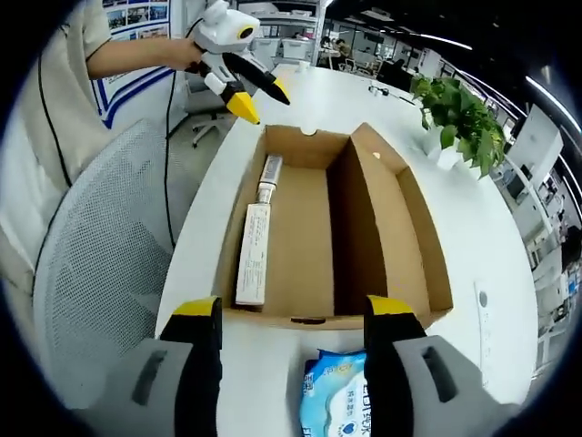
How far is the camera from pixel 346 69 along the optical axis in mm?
4020

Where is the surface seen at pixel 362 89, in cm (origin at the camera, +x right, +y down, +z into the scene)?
(40.6, -72.5, 88.2)

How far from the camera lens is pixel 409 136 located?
1.863ft

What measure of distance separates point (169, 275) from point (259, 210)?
0.16 metres

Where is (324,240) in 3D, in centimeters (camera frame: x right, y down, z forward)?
(4.8, 3.8, 28.1)

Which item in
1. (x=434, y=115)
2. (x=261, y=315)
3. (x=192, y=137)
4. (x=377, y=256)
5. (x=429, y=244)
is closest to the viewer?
(x=261, y=315)

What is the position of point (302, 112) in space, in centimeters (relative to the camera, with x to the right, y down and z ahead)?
(3.3, -32.8, 55.0)

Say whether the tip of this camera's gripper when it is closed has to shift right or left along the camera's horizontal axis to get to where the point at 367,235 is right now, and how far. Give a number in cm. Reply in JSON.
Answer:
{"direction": "right", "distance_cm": 7.8}

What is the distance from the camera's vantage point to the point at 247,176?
235mm

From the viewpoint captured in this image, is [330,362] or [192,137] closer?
[330,362]

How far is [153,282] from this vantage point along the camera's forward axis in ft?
0.73

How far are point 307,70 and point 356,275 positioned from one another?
4.479 ft

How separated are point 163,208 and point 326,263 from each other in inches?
10.51

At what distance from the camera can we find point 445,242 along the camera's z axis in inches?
11.87

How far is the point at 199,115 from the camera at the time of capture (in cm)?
202.4

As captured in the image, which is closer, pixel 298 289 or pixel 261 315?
pixel 261 315

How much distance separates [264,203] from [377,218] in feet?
0.53

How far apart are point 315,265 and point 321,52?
5679 mm

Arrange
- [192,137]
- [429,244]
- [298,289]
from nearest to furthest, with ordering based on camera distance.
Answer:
[298,289], [429,244], [192,137]

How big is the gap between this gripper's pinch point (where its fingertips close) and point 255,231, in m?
0.10

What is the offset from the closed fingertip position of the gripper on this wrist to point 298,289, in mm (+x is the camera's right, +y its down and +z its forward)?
(-3, 41, 107)

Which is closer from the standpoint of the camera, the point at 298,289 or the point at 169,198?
the point at 298,289

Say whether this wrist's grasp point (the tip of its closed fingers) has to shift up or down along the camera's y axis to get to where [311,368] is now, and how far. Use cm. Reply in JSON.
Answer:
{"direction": "down", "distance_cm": 9.9}

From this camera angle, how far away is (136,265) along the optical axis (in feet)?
0.66

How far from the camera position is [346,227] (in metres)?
0.28

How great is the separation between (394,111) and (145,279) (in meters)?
1.04

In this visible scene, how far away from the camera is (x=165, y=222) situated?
0.861 ft
